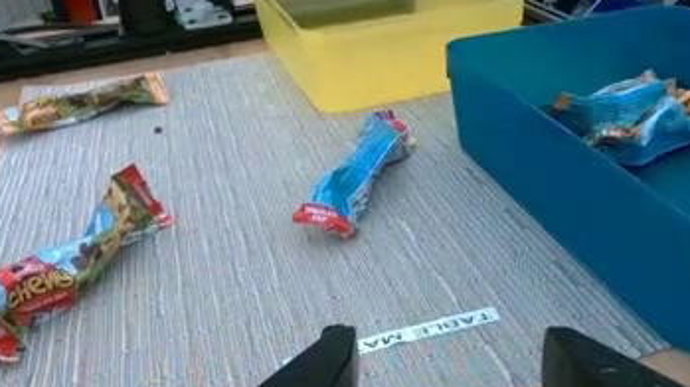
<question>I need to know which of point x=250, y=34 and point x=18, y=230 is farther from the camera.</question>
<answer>Point x=250, y=34.</answer>
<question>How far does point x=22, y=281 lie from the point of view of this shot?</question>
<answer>~30.4 centimeters.</answer>
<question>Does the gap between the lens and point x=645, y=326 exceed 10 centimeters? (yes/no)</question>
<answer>Yes.</answer>
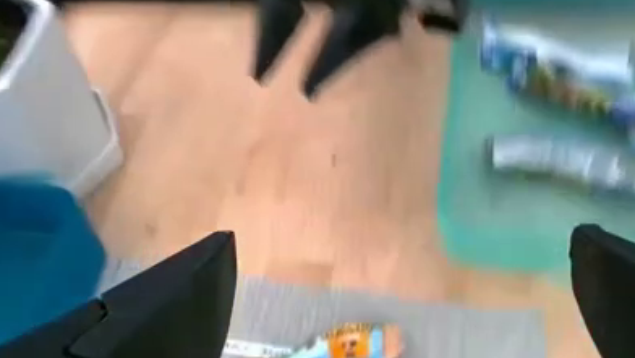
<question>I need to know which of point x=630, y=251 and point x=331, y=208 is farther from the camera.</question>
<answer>Point x=331, y=208.</answer>
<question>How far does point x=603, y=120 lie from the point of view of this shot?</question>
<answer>~41.7 centimeters.</answer>
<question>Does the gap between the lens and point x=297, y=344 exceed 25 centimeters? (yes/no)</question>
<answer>Yes.</answer>
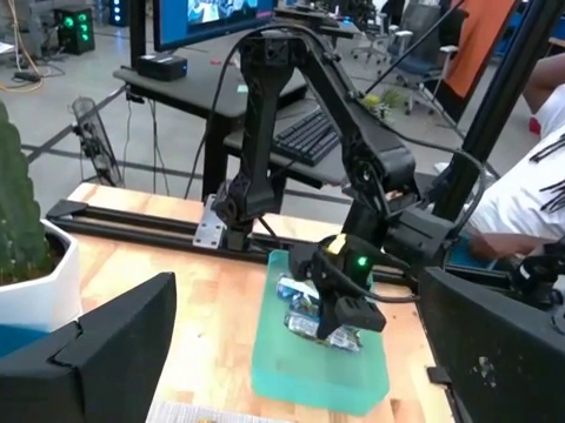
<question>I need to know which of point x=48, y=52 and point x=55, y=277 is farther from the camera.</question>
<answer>Point x=48, y=52.</answer>
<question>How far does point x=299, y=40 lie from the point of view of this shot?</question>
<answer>~50.8 centimeters.</answer>
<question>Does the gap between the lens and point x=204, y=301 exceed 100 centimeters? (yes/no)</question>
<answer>No.</answer>
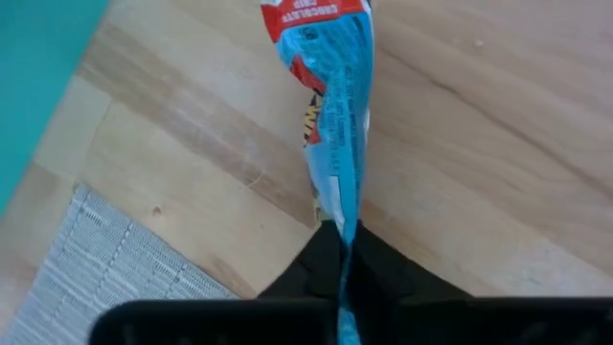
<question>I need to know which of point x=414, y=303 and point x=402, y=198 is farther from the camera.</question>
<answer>Point x=402, y=198.</answer>
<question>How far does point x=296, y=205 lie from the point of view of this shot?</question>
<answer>~12.8 centimeters.</answer>
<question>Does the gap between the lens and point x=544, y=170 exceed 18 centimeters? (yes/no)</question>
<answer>No.</answer>
